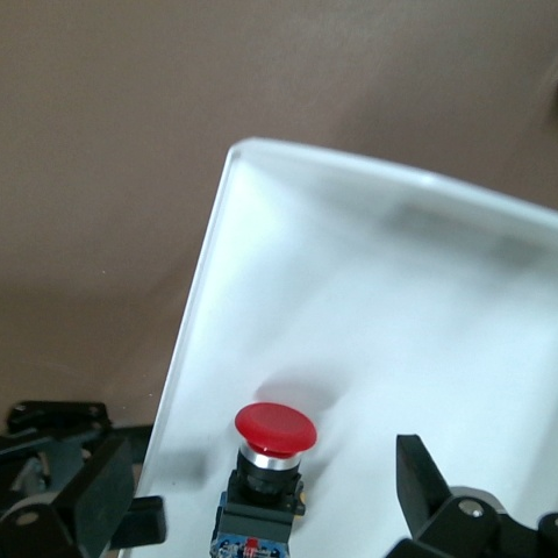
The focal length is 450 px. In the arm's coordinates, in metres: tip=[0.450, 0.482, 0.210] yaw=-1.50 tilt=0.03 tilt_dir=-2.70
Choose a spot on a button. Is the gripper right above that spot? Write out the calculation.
Button: at (267, 464)
Spot straight below the gripper: (269, 379)
Error right in the image ≈ 0.000 m
Error up in the image ≈ -0.028 m
Image right, in the arm's axes = (cos(yaw), sin(yaw)) = (cos(-1.50), sin(-1.50)) = (0.071, -0.997)
Image up, in the arm's axes = (-sin(yaw), cos(yaw)) = (0.997, 0.071)
Move = error right × image right + error up × image up = 0.000 × (0.071, -0.997) + (-0.028) × (0.997, 0.071) = (-0.028, -0.002) m
New position = tip + move = (0.450, 0.482) + (-0.028, -0.002) = (0.422, 0.480) m
Length of the move = √((-0.028)² + (-0.002)²) = 0.028 m
Lined up (within 0.02 m)? 0.028 ≥ 0.02, so no
